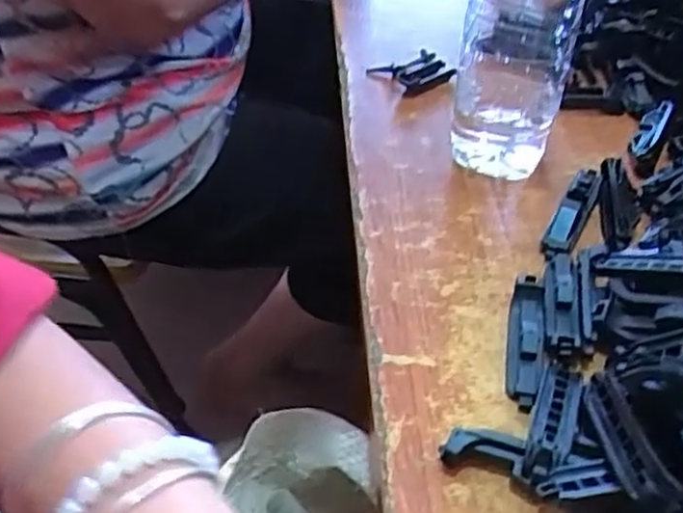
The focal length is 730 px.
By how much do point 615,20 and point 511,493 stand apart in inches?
15.34

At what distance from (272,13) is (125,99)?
1.108 feet

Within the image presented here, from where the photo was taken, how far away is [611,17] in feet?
1.794

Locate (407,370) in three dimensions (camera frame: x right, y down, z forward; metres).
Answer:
(0.033, 0.057, 0.360)

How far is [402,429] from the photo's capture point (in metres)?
0.337

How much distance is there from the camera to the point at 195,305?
2.958 ft

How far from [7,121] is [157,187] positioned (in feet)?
0.416

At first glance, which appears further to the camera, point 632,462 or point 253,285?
point 253,285

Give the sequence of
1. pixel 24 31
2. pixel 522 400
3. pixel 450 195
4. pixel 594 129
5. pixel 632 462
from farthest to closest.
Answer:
pixel 24 31 > pixel 594 129 > pixel 450 195 > pixel 522 400 > pixel 632 462

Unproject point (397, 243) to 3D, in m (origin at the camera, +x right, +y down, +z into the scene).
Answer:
(0.032, -0.008, 0.419)

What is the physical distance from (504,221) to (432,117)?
110 millimetres

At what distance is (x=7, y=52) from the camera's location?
22.04 inches

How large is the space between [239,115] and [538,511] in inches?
20.11

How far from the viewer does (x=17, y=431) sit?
0.856ft

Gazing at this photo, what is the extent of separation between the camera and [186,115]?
644mm

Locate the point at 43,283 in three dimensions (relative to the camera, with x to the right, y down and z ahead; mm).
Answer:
(-120, 11, 300)

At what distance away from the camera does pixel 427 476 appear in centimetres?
32.2

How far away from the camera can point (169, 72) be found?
0.635 m

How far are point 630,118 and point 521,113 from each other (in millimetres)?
109

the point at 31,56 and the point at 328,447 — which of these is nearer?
the point at 328,447

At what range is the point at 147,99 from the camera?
2.039ft

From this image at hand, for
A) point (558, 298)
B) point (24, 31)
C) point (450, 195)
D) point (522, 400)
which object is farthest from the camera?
point (24, 31)
